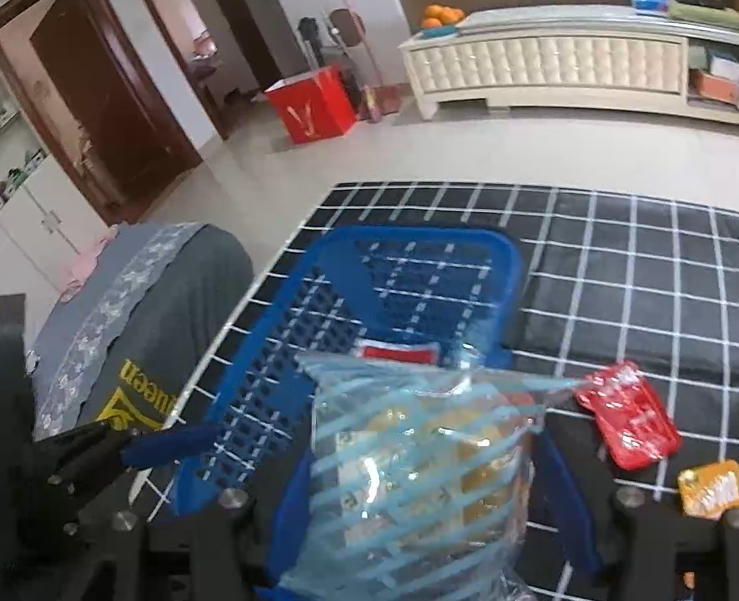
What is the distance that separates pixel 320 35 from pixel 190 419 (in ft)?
6.847

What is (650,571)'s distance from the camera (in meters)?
0.042

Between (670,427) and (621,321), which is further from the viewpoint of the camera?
(621,321)

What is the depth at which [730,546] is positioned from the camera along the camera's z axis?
0.131 feet

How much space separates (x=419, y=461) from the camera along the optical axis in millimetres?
88

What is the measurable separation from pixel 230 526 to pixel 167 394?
743mm

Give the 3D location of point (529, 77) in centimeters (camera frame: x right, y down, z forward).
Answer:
(59.5, -89.5, 131.0)

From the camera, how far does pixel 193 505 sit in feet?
0.740

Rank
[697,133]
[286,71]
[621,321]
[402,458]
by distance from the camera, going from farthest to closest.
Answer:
[286,71] → [697,133] → [621,321] → [402,458]

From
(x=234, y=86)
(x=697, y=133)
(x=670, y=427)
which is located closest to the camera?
(x=670, y=427)

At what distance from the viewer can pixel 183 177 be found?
274.1 cm

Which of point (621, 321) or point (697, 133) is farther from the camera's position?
point (697, 133)

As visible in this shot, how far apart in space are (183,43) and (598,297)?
15.565ft

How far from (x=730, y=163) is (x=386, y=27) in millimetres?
1703

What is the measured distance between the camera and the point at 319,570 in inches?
3.65

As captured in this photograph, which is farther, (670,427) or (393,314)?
(393,314)

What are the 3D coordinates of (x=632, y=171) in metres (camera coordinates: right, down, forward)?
(0.815, -0.425, 1.017)

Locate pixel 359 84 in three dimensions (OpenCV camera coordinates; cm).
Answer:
(-9.3, -117.1, 194.8)

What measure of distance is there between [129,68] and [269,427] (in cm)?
306.1

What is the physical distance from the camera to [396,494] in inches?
3.43

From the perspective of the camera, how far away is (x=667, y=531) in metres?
0.050

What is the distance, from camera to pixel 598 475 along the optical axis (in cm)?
7.4

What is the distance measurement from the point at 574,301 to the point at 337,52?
2.015 m
